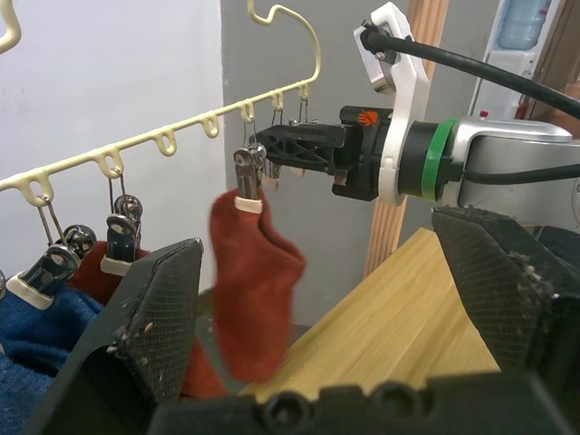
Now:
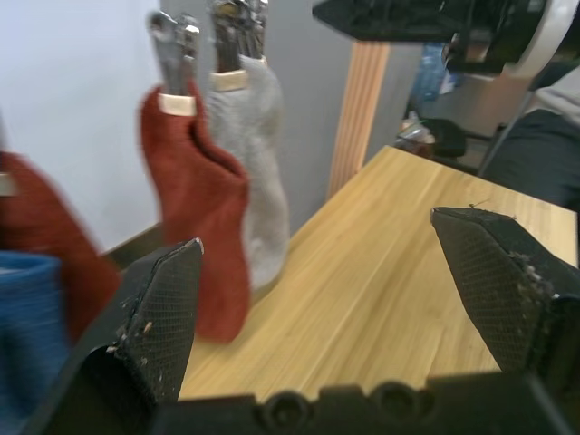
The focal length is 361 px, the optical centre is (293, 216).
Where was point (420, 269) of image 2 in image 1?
[450, 351]
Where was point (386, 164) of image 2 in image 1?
[420, 246]
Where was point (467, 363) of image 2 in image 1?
out of view
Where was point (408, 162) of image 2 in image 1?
hidden
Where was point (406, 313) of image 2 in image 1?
hidden
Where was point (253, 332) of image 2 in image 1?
hidden
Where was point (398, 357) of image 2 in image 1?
out of view
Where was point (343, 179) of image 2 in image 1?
[378, 260]
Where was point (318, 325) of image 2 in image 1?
hidden
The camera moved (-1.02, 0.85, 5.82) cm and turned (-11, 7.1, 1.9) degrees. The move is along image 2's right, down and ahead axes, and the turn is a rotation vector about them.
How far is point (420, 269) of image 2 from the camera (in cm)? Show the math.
Match in image 1: (450, 351)
Lens distortion: small
Corrected for the turn = (450, 351) rotated by (11, -7.1, -1.9) degrees = (396, 268)
Disparity in x = 396 - 420 = -24 px
Pixels from centre = 396 - 293 = 103 px
Depth = (focal length * move right - pixels from centre * move ahead) / disparity = (361 * (-1.02) - 103 * 5.82) / (-24) = (-368.22 - 599.46) / (-24) = -967.68 / (-24) = 40.3 cm
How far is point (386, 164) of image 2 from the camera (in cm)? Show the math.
Match in image 1: (420, 246)
Lens distortion: small
Corrected for the turn = (420, 246) rotated by (11, -7.1, -1.9) degrees = (372, 173)
Disparity in x = 372 - 386 = -14 px
Pixels from centre = 372 - 293 = 79 px
Depth = (focal length * move right - pixels from centre * move ahead) / disparity = (361 * (-1.02) - 79 * 5.82) / (-14) = (-368.22 - 459.78) / (-14) = -828 / (-14) = 59.1 cm
